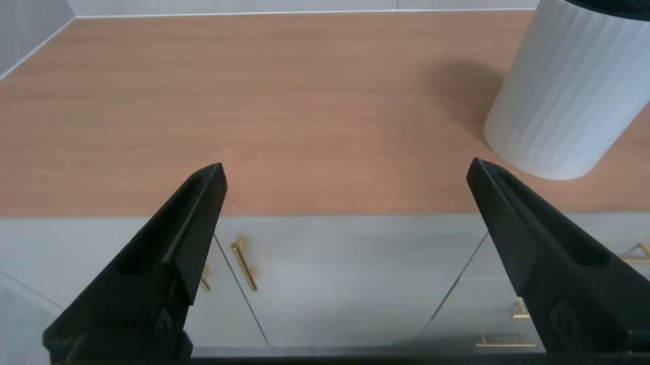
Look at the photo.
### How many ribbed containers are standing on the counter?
Just one

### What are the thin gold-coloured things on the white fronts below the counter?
Cabinet and drawer handles

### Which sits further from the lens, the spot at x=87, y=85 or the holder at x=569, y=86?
spot at x=87, y=85

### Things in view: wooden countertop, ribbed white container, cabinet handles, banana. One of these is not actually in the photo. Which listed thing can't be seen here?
Banana

